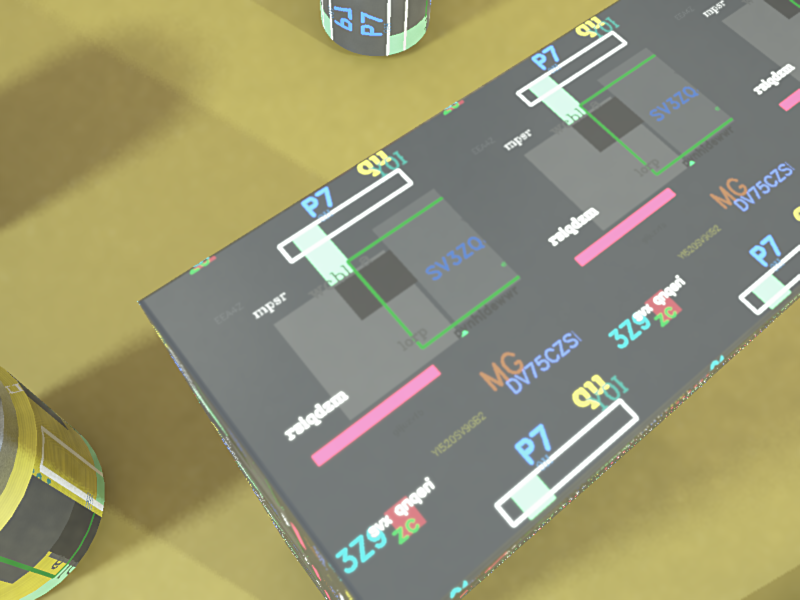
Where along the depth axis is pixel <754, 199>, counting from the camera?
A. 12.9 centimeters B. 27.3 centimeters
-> A. 12.9 centimeters
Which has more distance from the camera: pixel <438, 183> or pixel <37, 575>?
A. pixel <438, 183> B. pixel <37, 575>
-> B. pixel <37, 575>
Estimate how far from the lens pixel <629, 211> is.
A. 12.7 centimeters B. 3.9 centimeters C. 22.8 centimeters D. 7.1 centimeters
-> A. 12.7 centimeters
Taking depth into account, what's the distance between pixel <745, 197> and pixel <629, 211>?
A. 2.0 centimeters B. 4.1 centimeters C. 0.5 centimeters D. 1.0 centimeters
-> A. 2.0 centimeters
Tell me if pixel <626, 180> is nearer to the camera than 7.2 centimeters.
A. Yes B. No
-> B. No
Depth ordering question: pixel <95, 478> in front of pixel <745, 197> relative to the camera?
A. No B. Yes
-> A. No
